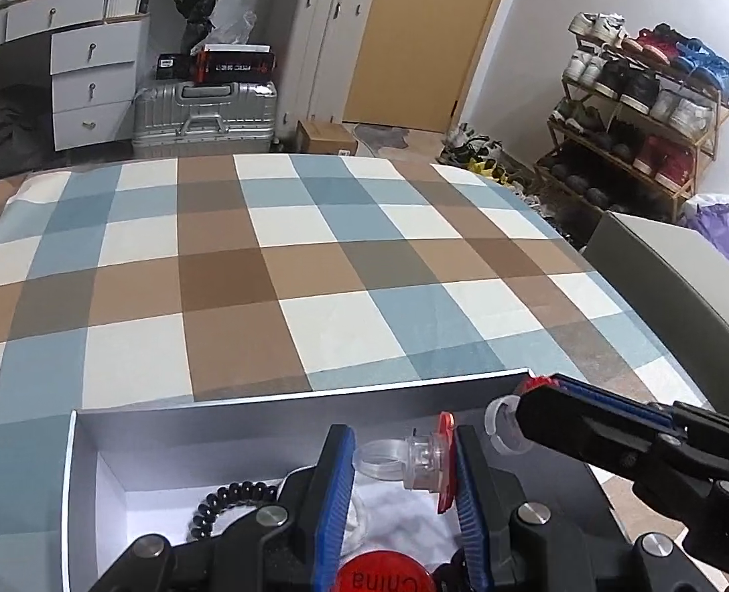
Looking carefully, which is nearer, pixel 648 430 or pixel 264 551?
pixel 264 551

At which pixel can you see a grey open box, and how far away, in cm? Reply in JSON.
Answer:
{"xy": [83, 502], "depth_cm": 9.8}

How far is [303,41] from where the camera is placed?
4.212 feet

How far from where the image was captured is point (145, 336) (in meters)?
0.220

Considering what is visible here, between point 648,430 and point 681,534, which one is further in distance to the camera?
point 681,534

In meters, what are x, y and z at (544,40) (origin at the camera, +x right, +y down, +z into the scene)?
(0.894, -1.378, 1.719)

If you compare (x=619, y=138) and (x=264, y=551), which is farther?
(x=619, y=138)

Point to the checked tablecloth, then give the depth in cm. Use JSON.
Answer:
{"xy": [240, 281], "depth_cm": 27.4}

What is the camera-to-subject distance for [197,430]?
0.130 meters

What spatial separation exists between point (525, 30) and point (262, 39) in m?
1.376

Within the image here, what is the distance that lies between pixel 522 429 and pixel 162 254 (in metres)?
0.269

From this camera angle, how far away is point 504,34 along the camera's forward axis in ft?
6.419

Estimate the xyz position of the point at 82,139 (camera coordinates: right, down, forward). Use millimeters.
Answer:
(-1062, -609, 1203)

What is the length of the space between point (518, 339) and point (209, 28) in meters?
1.762

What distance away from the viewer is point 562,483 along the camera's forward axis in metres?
0.141

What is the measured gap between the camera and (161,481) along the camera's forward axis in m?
0.144

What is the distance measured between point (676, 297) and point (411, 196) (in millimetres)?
318

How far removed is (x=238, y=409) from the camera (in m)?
0.130

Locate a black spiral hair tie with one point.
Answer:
(220, 499)

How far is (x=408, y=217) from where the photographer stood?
15.56 inches
